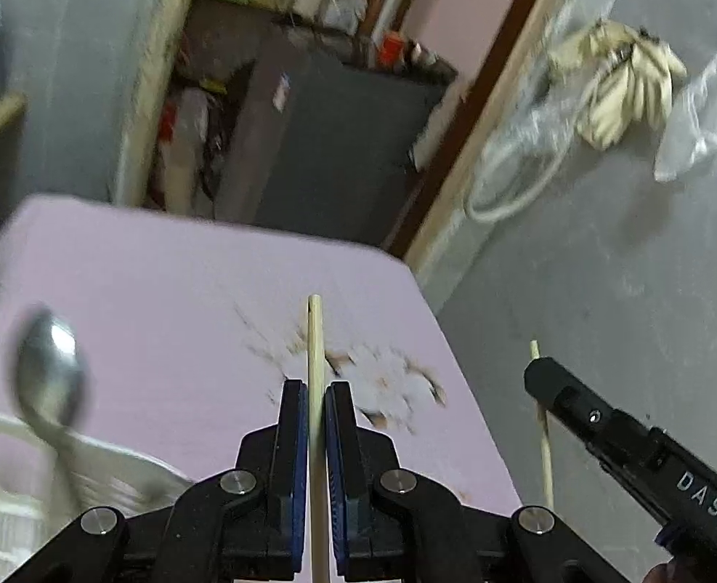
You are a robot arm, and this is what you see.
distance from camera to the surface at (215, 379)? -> 14.0 inches
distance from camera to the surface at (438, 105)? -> 49.7 inches
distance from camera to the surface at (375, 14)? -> 67.5 inches
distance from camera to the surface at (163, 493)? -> 6.3 inches
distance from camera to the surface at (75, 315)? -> 13.0 inches
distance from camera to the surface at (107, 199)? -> 30.2 inches
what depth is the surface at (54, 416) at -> 5.8 inches
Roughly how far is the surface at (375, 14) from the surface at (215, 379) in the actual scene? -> 74.4 inches
